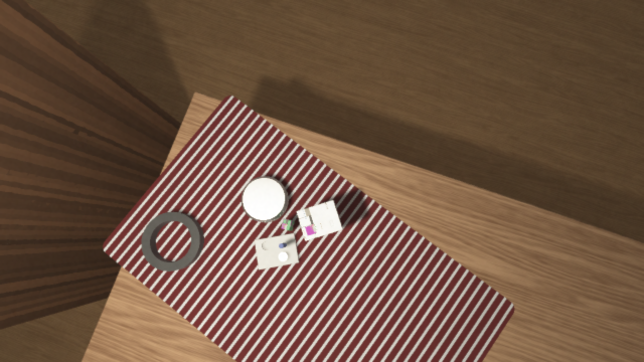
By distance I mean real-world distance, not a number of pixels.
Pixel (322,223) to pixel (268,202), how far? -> 15 cm
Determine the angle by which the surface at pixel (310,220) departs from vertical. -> 90°
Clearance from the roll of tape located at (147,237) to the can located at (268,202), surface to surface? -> 9 cm
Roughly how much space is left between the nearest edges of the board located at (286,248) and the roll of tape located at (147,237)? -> 10 cm
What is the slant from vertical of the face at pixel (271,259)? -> 90°
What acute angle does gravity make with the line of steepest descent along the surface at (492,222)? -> 90°
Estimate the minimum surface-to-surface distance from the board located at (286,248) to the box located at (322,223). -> 2 cm
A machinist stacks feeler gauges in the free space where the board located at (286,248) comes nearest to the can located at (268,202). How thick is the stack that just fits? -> 3 cm
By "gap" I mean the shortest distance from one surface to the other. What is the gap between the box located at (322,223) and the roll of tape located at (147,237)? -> 19 cm
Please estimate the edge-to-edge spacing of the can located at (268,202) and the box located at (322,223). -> 3 cm
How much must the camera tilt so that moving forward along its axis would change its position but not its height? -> 81°
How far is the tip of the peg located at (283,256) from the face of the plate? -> 1 cm
